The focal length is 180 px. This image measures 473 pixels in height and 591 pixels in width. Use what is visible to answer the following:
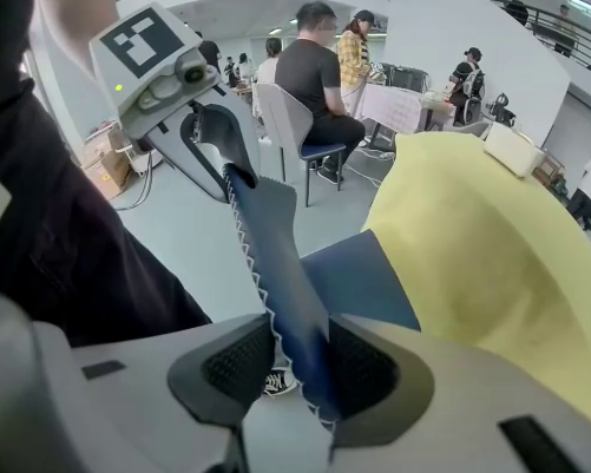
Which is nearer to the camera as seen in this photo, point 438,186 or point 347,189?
point 438,186

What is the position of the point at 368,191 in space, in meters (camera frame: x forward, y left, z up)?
(1.486, -0.656, 0.400)

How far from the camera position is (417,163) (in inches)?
17.83

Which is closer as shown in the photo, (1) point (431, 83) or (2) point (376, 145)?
(2) point (376, 145)

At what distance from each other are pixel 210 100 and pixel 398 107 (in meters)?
1.815

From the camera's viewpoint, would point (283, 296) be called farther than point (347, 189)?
No

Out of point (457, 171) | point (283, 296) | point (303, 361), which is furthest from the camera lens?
point (457, 171)

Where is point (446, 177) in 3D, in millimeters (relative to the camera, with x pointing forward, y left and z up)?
(366, -400, 153)

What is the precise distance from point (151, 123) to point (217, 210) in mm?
1457

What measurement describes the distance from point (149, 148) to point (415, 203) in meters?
0.645

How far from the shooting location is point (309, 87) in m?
0.788

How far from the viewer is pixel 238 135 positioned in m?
0.162

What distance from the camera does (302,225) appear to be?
1.276 metres

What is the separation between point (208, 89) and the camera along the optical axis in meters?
0.133

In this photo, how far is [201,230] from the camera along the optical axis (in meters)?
1.332

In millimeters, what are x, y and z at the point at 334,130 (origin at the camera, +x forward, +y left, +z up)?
(1042, -254, 701)

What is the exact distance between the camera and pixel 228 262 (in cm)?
114.8

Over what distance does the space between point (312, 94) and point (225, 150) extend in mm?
943

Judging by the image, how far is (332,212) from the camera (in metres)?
1.339

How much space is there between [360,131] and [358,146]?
1.026 m

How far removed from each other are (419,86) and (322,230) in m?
3.910

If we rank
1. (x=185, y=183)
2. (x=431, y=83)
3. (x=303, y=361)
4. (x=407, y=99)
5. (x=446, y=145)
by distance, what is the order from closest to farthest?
(x=303, y=361)
(x=446, y=145)
(x=407, y=99)
(x=185, y=183)
(x=431, y=83)

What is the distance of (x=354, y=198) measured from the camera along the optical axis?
143.5 centimetres
